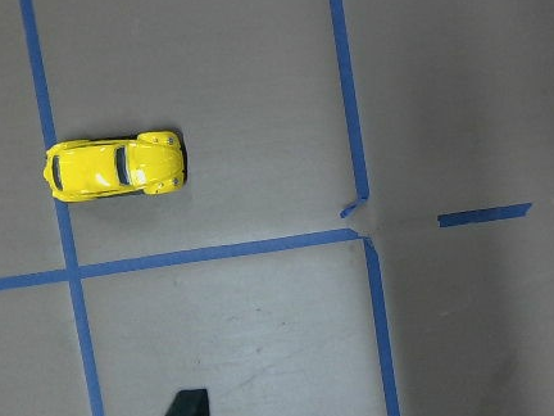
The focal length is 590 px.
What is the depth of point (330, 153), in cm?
47.7
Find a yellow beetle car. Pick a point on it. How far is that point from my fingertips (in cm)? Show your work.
Where the fingertips would meet: at (394, 394), depth ≈ 16.0 cm
Yellow beetle car: at (83, 171), depth ≈ 44.9 cm
Forward = object depth - fingertip depth = 44.9 - 16.0 = 28.9 cm
Right of the fingertips ≈ -21.4 cm
Down from the fingertips ≈ -6.3 cm
Distance = sqrt(forward^2 + right^2 + down^2) = sqrt(28.9^2 + (-21.4)^2 + (-6.3)^2) = 36.5 cm
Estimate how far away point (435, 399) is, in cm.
48.9
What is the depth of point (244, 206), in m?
0.483
